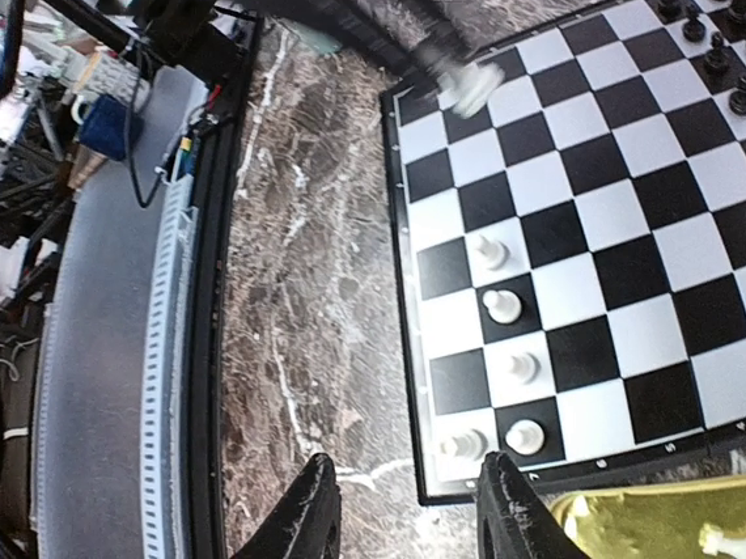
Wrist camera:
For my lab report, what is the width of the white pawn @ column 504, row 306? About 0.017 meters
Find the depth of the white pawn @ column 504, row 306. About 0.213 meters
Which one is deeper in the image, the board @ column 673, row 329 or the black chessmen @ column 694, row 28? The black chessmen
